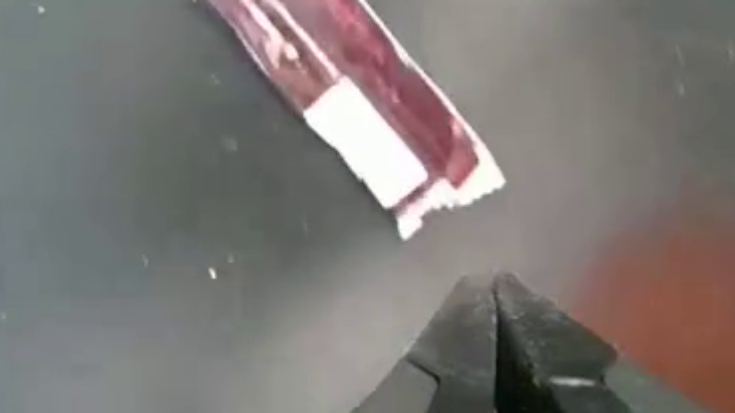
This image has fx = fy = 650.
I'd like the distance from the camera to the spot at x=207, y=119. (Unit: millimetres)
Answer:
164 millimetres
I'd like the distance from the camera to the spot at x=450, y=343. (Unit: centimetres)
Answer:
7.8 centimetres
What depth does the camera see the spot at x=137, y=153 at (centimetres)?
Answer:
16.3 centimetres
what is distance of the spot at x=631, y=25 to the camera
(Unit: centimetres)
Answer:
17.6 centimetres
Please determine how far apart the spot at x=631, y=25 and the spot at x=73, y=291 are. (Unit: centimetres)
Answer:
16.2 centimetres
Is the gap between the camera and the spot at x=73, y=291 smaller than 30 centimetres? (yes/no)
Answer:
yes
